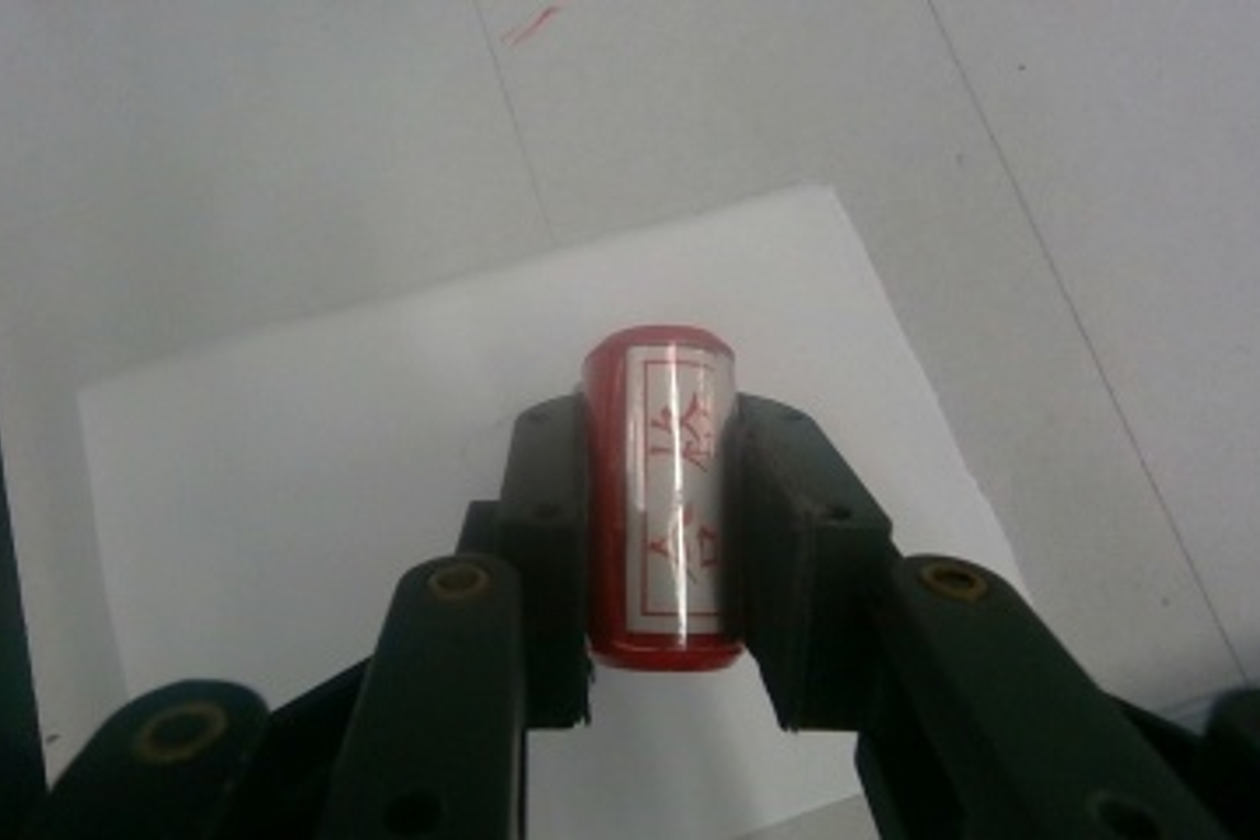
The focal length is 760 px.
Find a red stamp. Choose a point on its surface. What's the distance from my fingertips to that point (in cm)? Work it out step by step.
Where the fingertips would meet: at (650, 463), depth ≈ 11.2 cm
Red stamp: at (659, 502), depth ≈ 8.9 cm
Ahead = object depth - fingertip depth = 8.9 - 11.2 = -2.3 cm
Right of the fingertips ≈ -0.1 cm
Down from the fingertips ≈ 0.3 cm
Distance = √(ahead² + right² + down²) = √((-2.3)² + (-0.1)² + 0.3²) = 2.3 cm
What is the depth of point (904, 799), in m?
0.07
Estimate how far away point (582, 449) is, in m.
0.09
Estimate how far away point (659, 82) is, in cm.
15.3
